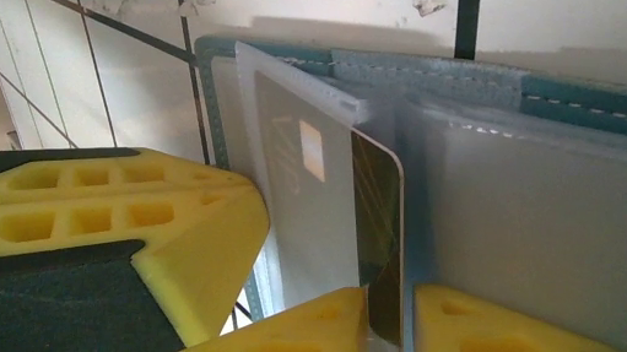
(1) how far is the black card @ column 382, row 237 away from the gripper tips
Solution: 18 mm
